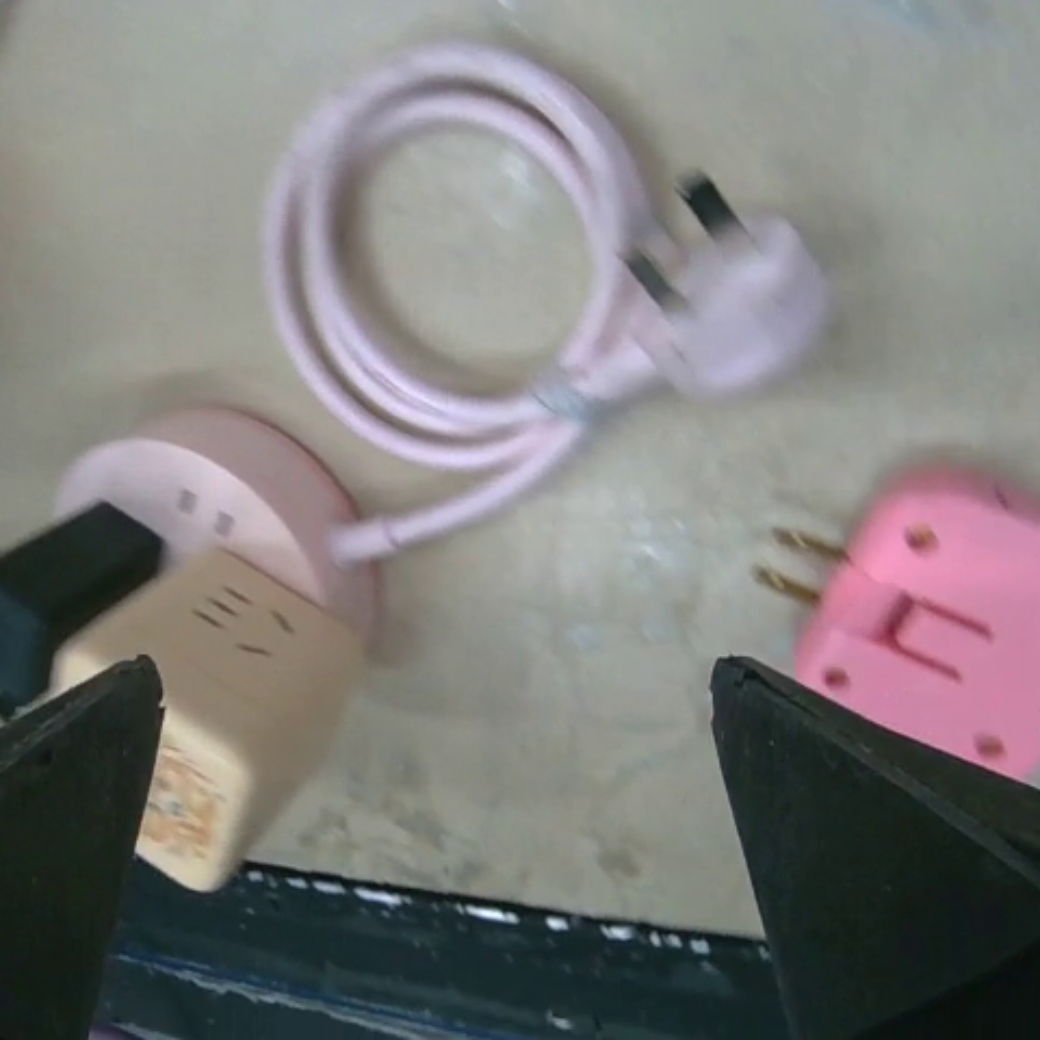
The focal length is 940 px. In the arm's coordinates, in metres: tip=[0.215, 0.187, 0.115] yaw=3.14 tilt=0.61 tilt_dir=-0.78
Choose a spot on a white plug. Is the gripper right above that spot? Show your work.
White plug: at (256, 659)
Where the gripper would land: (627, 488)
Gap right in the image ≈ -0.074 m
Gap up in the image ≈ -0.038 m
Image right, in the arm's axes = (cos(yaw), sin(yaw)) = (cos(3.14), sin(3.14)) = (-1.000, 0.002)
Image up, in the arm's axes = (-sin(yaw), cos(yaw)) = (-0.002, -1.000)
Move = gap right × image right + gap up × image up = -0.074 × (-1.000, 0.002) + (-0.038) × (-0.002, -1.000) = (0.074, 0.038) m
Goal = tip + move = (0.215, 0.187) + (0.074, 0.038) = (0.289, 0.225) m
Length of the move = √(0.074² + 0.038²) = 0.083 m
Lined up (within 0.02 m)? 0.083 ≥ 0.02, so no
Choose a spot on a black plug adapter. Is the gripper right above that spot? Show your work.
Black plug adapter: at (31, 596)
Where the gripper would land: (627, 488)
Gap right in the image ≈ -0.129 m
Gap up in the image ≈ -0.025 m
Image right, in the arm's axes = (cos(yaw), sin(yaw)) = (cos(3.14), sin(3.14)) = (-1.000, 0.002)
Image up, in the arm's axes = (-sin(yaw), cos(yaw)) = (-0.002, -1.000)
Move = gap right × image right + gap up × image up = -0.129 × (-1.000, 0.002) + (-0.025) × (-0.002, -1.000) = (0.129, 0.025) m
Goal = tip + move = (0.215, 0.187) + (0.129, 0.025) = (0.344, 0.212) m
Length of the move = √(0.129² + 0.025²) = 0.131 m
Lined up (within 0.02 m)? 0.131 ≥ 0.02, so no
